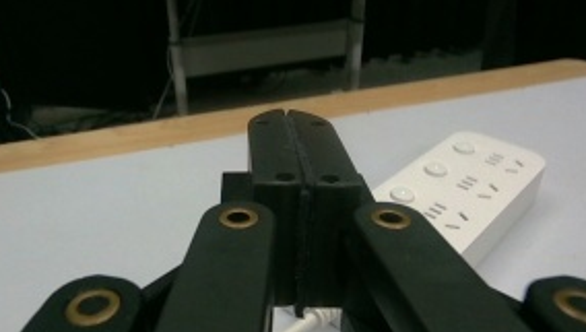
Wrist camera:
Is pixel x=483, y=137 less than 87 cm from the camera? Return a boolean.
True
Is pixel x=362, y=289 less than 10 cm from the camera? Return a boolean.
True
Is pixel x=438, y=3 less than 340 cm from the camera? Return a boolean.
True
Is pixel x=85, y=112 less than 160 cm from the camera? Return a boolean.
False
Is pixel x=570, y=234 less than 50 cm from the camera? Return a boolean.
True
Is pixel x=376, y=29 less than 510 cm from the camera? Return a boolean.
True
